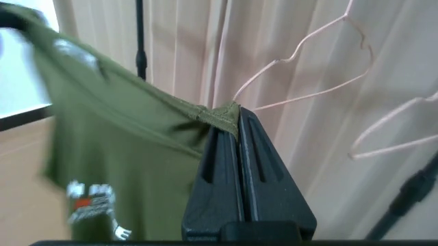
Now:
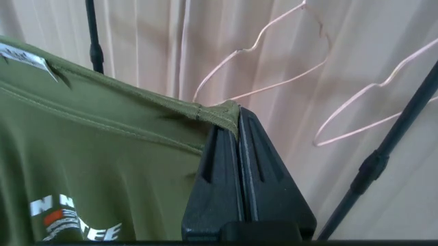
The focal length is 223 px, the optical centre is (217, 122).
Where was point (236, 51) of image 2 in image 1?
[274, 61]
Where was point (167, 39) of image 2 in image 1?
[205, 47]
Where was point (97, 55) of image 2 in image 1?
[142, 61]
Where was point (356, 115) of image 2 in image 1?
[399, 131]
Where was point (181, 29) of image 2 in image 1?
[219, 37]
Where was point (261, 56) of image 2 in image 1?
[297, 66]
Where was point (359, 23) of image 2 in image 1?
[407, 34]
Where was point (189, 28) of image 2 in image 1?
[227, 37]
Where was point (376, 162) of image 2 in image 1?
[420, 183]
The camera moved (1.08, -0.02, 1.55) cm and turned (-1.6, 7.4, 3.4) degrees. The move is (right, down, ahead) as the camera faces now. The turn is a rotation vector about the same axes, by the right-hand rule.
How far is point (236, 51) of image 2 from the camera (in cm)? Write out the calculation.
In image 1: (274, 61)
Lens distortion: small
Without the rotation = (274, 61) rotated by (1.6, -7.4, -3.4) degrees = (241, 53)
Shift in x = 241 - 236 = 5 px, too small to triangulate
Depth by eye ≈ 68.4 cm
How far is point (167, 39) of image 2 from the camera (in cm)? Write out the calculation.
In image 1: (205, 47)
Lens distortion: small
Without the rotation = (205, 47) rotated by (1.6, -7.4, -3.4) degrees = (171, 40)
Shift in x = 171 - 167 = 4 px, too small to triangulate
Depth by eye ≈ 77.7 cm
